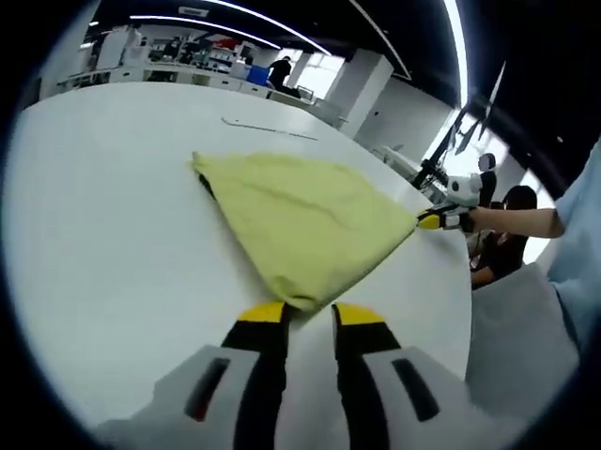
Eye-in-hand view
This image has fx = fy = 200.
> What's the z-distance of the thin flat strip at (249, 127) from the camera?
Looks like 39.2 centimetres.
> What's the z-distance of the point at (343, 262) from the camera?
Looks like 17.6 centimetres.
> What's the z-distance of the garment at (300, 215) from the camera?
Looks like 20.5 centimetres.
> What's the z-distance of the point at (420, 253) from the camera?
Looks like 28.6 centimetres.
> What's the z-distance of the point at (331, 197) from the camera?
Looks like 27.2 centimetres.
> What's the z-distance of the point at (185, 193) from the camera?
Looks like 15.8 centimetres.
